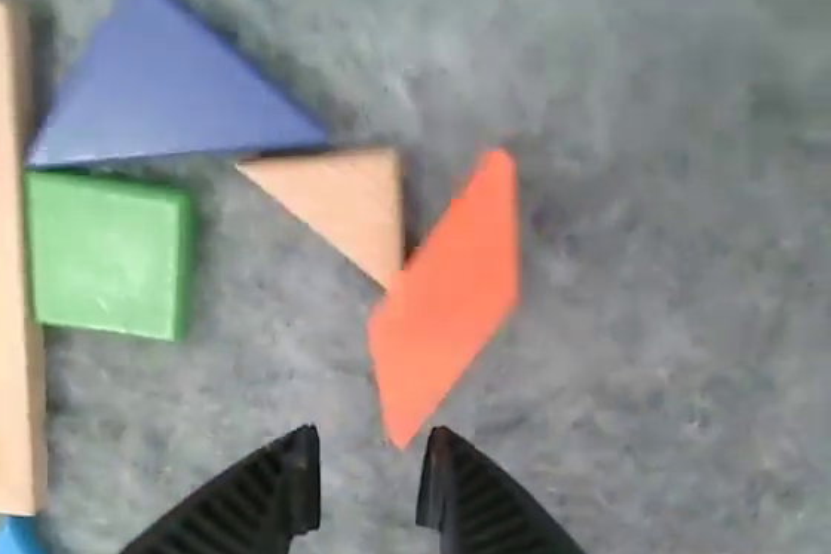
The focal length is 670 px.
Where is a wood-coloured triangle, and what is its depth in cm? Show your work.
Location: (343, 201)
Edge pixels: (310, 227), (374, 149)
Size in the image = √((374 − 310)² + (227 − 149)²) = 101 px
Real size ≈ 2.2 cm
Depth = focal length × real size ÷ size in the image = 670 × 2.2 ÷ 101 = 14.6 cm
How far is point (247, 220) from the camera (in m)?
0.157
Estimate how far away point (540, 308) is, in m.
0.164
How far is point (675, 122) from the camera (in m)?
0.147
